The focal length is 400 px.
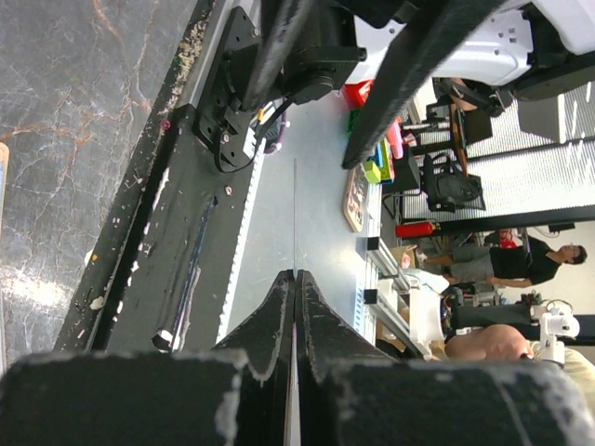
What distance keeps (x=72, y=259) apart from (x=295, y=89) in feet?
0.83

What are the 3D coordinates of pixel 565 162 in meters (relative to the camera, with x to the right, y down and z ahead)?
(2.710, -0.615, 4.018)

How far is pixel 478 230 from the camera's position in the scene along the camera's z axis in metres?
3.92

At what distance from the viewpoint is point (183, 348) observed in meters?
0.34

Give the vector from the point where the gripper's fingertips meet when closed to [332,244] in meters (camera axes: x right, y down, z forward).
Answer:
(0.058, 0.017, 0.515)

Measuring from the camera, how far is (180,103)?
0.40 m

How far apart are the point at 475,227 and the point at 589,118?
171.0cm

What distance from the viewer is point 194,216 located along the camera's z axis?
15.01 inches

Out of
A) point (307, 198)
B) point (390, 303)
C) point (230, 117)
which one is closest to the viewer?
point (230, 117)

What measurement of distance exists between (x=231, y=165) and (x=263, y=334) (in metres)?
0.36

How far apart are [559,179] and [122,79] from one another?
4638 mm

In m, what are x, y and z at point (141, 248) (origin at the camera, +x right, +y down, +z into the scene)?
(-0.125, 0.021, 0.323)

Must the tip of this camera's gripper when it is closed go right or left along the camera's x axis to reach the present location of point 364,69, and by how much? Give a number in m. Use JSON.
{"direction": "right", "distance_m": 0.066}

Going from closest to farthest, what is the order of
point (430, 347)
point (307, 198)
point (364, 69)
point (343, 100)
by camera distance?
point (364, 69) < point (307, 198) < point (343, 100) < point (430, 347)

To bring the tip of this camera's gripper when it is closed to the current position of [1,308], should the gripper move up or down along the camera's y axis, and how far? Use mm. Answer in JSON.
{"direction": "down", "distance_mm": 28}

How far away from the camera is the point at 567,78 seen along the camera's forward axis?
408 mm

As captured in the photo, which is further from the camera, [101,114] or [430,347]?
[430,347]

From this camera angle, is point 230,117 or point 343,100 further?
point 343,100

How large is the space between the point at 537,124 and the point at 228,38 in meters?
0.83

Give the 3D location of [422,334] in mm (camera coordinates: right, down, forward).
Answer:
(297, 267, 952)

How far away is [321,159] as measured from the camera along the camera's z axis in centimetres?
66.5

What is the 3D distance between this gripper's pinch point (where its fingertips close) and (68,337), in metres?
0.20

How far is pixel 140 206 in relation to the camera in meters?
0.33

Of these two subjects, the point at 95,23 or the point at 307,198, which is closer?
the point at 95,23

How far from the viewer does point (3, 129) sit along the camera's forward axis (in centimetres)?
24.3

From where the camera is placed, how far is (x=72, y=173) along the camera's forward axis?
0.918ft

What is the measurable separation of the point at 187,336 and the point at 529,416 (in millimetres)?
351
